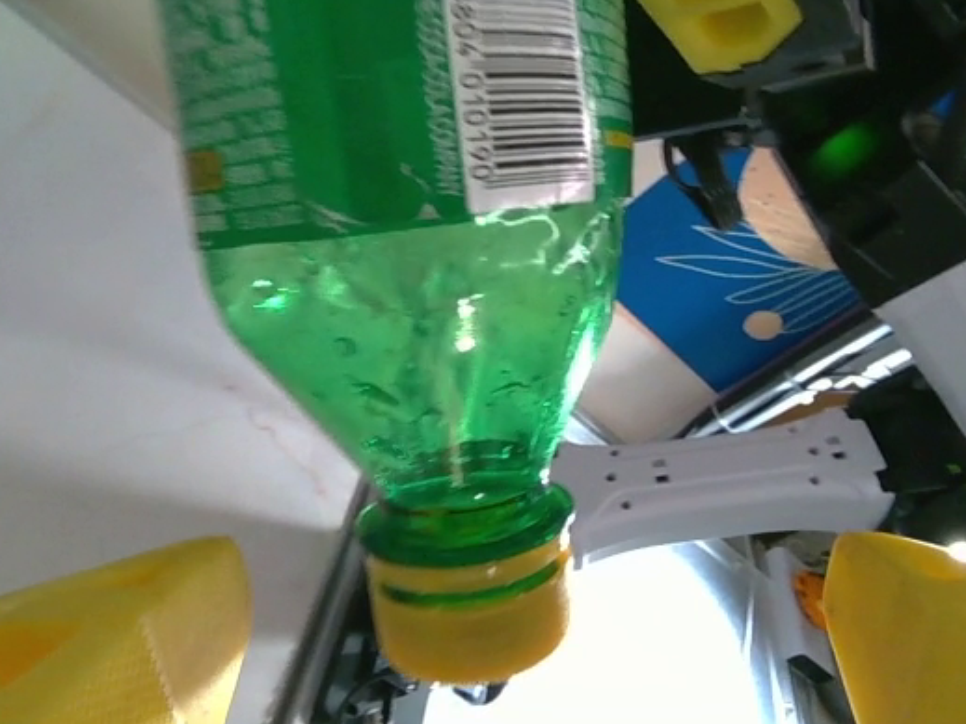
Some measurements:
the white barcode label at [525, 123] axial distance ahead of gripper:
0.01 meters
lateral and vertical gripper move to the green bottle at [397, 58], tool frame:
left by 0.01 meters; up by 0.06 meters
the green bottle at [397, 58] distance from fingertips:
0.06 meters
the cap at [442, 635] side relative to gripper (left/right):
left
